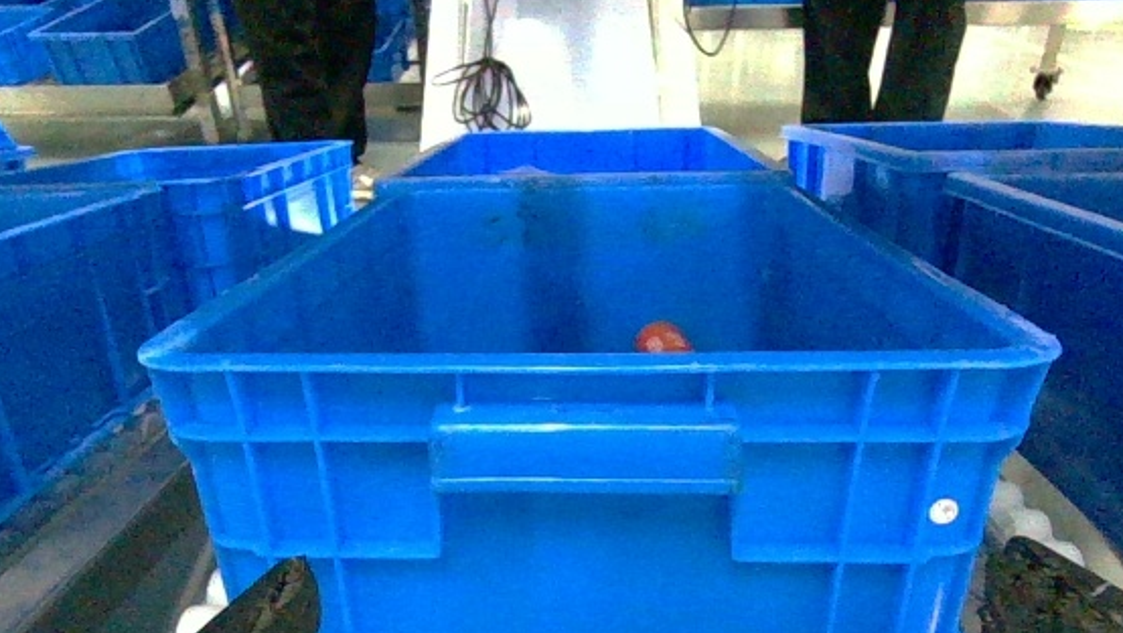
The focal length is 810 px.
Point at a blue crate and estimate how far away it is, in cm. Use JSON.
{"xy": [418, 408], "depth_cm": 27.5}
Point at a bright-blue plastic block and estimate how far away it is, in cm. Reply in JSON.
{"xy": [17, 295], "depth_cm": 52.3}
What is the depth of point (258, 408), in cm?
28.3
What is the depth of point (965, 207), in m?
0.640
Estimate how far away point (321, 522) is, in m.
0.296
